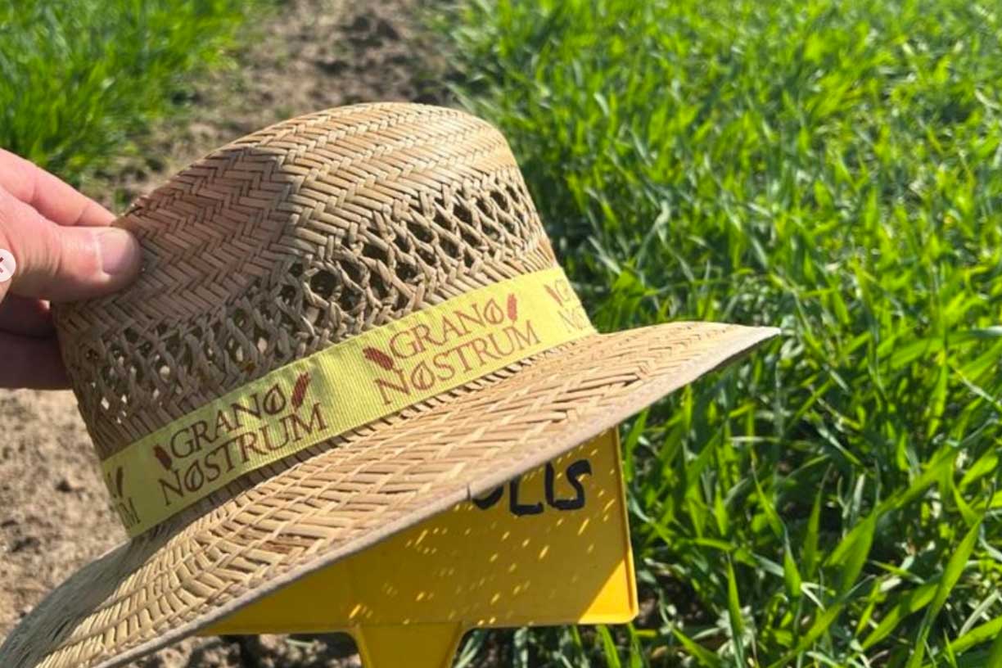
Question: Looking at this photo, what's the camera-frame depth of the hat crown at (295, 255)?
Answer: about 60.6 cm

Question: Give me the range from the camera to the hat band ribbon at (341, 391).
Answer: about 59.4 cm

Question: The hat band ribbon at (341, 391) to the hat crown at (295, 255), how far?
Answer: about 5.2 cm

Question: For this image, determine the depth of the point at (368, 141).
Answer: about 63.1 cm

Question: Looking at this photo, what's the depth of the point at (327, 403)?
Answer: about 59.2 cm

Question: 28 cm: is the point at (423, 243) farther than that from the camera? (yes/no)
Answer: yes

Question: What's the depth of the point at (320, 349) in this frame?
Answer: about 60.0 cm

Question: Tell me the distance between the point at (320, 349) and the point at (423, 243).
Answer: about 5.7 cm

